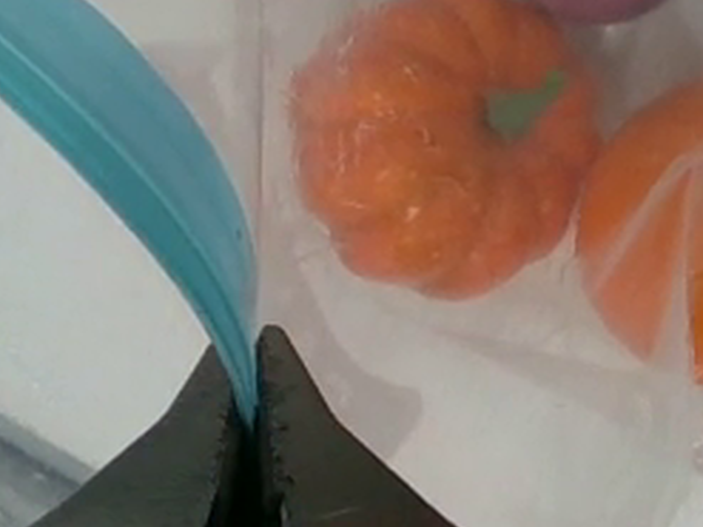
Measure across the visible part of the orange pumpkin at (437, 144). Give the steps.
Actual span ≈ 7.9 cm
Opposite edges: (320, 221), (574, 57)
Span in the image = √((574 - 320)² + (221 - 57)²) = 302 px
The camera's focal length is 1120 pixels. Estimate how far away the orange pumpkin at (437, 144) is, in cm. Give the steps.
Depth = focal length · actual span / span in the image = 1120 · 7.9 / 302 = 29.3 cm
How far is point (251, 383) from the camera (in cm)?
12.2
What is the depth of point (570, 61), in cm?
29.2
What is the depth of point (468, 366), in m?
0.336
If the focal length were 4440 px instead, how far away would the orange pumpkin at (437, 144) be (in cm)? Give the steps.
Depth = focal length · actual span / span in the image = 4440 · 7.9 / 302 = 116.1 cm
